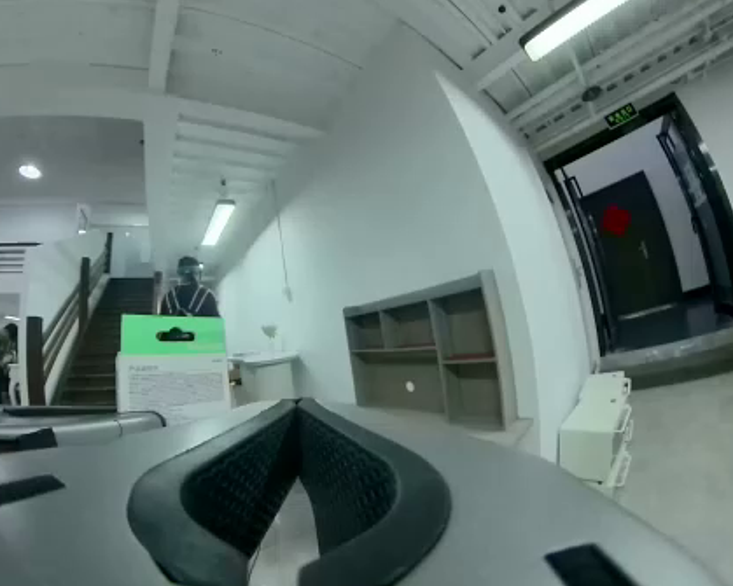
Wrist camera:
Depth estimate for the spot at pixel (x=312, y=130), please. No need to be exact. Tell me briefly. 170 centimetres from the camera.
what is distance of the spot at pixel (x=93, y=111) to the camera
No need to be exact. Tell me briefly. About 78 centimetres from the camera.
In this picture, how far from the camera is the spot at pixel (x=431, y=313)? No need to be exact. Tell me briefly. Estimated at 115 centimetres.
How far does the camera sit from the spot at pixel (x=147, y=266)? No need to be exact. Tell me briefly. Estimated at 425 centimetres.
